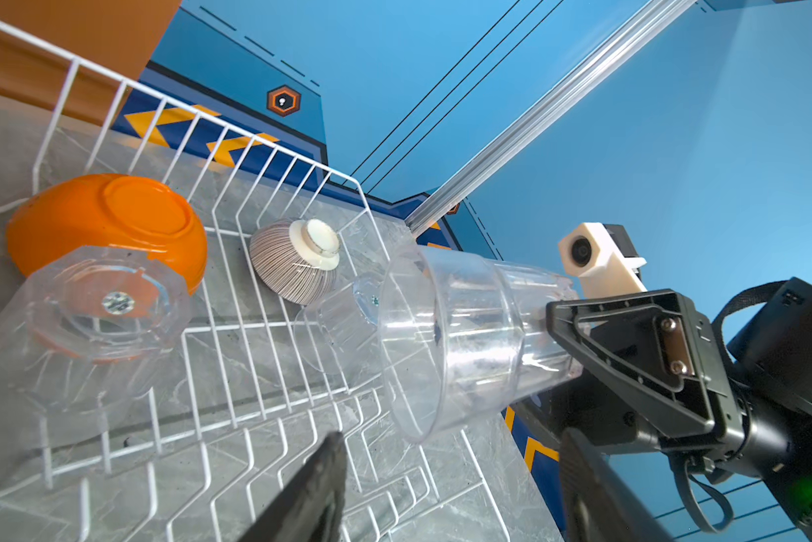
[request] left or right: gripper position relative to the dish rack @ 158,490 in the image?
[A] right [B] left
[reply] [A]
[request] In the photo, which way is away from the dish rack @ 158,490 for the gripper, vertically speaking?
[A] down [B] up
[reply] [B]
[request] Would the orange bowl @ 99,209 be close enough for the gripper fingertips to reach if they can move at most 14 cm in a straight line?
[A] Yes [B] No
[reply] [B]
